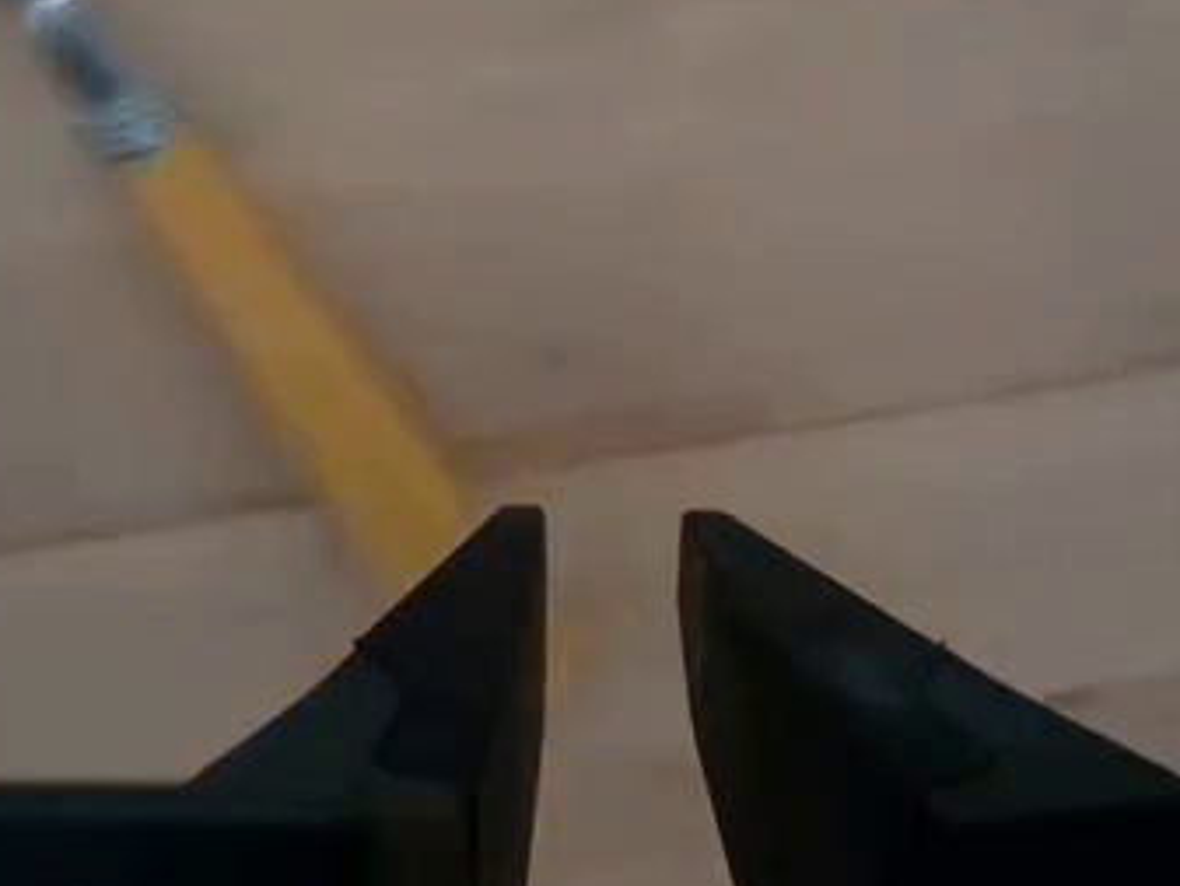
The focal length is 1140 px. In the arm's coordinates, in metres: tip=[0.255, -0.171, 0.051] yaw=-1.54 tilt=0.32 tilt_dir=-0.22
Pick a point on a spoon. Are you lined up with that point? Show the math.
Spoon: pixel (250, 306)
Going straight down, the gripper lands at: (554, 482)
Gap right in the image ≈ -0.045 m
Gap up in the image ≈ 0.026 m
Image right, in the arm's axes = (cos(yaw), sin(yaw)) = (cos(-1.54), sin(-1.54)) = (0.031, -1.000)
Image up, in the arm's axes = (-sin(yaw), cos(yaw)) = (1.000, 0.031)
Move = gap right × image right + gap up × image up = -0.045 × (0.031, -1.000) + 0.026 × (1.000, 0.031) = (0.025, 0.046) m
New position = tip + move = (0.255, -0.171) + (0.025, 0.046) = (0.280, -0.125) m
Distance to move = √(0.025² + 0.046²) = 0.052 m
Lined up (within 0.02 m)? 0.052 ≥ 0.02, so no
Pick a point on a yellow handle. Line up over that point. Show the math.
Yellow handle: pixel (390, 488)
Going straight down, the gripper lands at: (554, 482)
Gap right in the image ≈ -0.025 m
Gap up in the image ≈ 0.000 m
Image right, in the arm's axes = (cos(yaw), sin(yaw)) = (cos(-1.54), sin(-1.54)) = (0.031, -1.000)
Image up, in the arm's axes = (-sin(yaw), cos(yaw)) = (1.000, 0.031)
Move = gap right × image right + gap up × image up = -0.025 × (0.031, -1.000) + 0.000 × (1.000, 0.031) = (-0.001, 0.025) m
New position = tip + move = (0.255, -0.171) + (-0.001, 0.025) = (0.254, -0.146) m
Distance to move = √((-0.001)² + 0.025²) = 0.025 m
Lined up before moving (within 0.02 m)? 0.025 ≥ 0.02, so no
